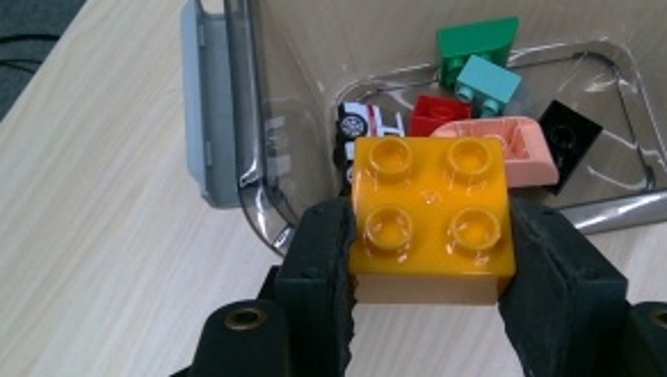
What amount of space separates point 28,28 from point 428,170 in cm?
133.3

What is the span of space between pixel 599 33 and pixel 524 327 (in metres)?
0.292

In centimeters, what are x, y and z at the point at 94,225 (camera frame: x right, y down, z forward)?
(-14.8, 2.4, 32.5)

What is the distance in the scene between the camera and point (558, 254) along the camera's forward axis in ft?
0.246

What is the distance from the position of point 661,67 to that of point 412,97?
0.158m

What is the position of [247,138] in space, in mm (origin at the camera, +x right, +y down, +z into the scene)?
(-30, -18, 183)

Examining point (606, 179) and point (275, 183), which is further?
point (606, 179)

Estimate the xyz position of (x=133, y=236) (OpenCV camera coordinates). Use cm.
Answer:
(-12.2, 3.0, 31.8)

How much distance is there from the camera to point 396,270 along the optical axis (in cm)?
9.4

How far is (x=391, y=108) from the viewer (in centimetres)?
31.4

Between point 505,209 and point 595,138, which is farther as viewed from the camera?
point 595,138

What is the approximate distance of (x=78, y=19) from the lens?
0.379 meters

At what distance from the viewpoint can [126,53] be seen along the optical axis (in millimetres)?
363

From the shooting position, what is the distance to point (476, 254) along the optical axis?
91mm

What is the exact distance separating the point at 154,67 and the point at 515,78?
238 millimetres

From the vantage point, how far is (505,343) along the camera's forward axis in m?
0.261

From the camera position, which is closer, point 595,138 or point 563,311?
point 563,311

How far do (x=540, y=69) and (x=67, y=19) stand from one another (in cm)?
116.9

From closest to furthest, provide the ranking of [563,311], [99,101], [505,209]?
[563,311]
[505,209]
[99,101]

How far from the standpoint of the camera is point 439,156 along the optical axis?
10.7 centimetres

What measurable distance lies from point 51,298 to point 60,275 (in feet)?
0.047

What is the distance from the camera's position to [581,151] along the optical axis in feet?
0.855

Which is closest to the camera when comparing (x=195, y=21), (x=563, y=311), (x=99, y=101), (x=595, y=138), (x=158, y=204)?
(x=563, y=311)
